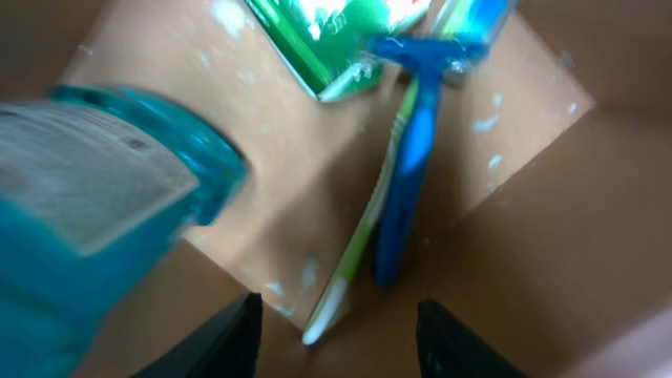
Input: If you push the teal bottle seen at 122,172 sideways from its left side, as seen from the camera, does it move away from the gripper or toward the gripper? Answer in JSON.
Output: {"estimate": "toward the gripper"}
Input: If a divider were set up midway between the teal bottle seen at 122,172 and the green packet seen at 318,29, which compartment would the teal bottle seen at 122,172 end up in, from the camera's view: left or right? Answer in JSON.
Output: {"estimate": "left"}
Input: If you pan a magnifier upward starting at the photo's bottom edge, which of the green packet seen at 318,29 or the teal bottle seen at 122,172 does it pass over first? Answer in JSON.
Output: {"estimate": "the teal bottle"}
